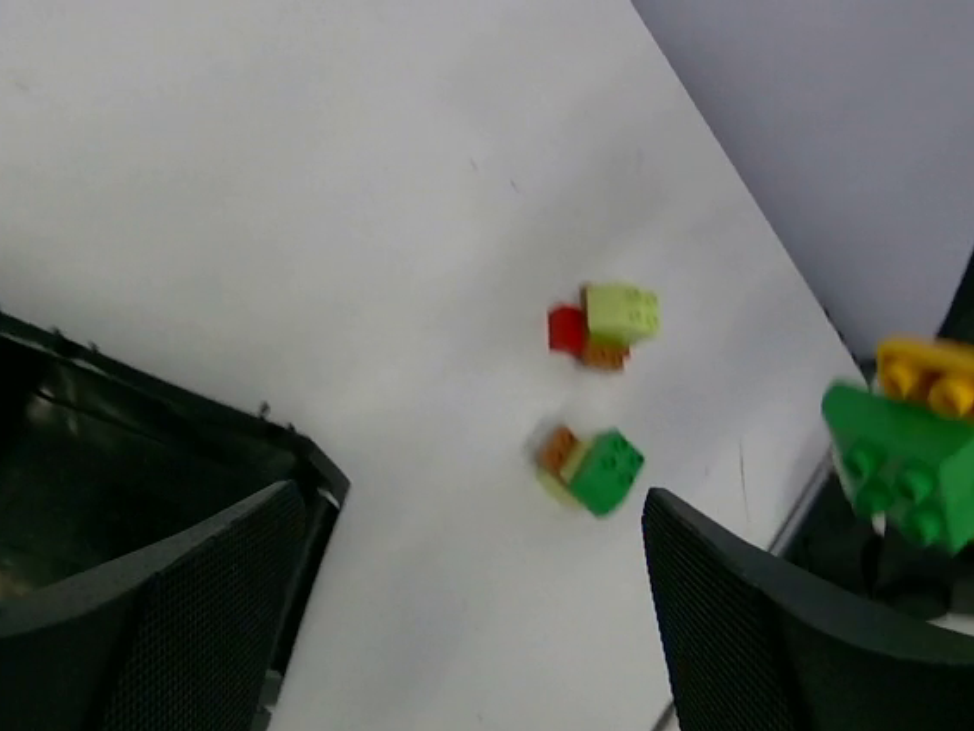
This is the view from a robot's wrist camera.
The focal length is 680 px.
Q: Suppose the orange lego at x=964, y=380 gets packed so it sits right over the yellow-green block at x=623, y=311. In the photo, does the orange lego at x=964, y=380 move left or right?
A: left
Q: Suppose two grippers wait at opposite side edges of the image. Which one, left or right, has the shorter reach to the orange lego at x=964, y=380?
A: right
Q: Would a student be correct in claiming the camera is closer to the yellow-green block at x=623, y=311 than to the orange lego at x=964, y=380?
A: no
Q: Suppose both were swapped for identical balls at the same spots. Which ball would appear larger, the orange lego at x=964, y=380 or the yellow-green block at x=623, y=311?
A: the orange lego
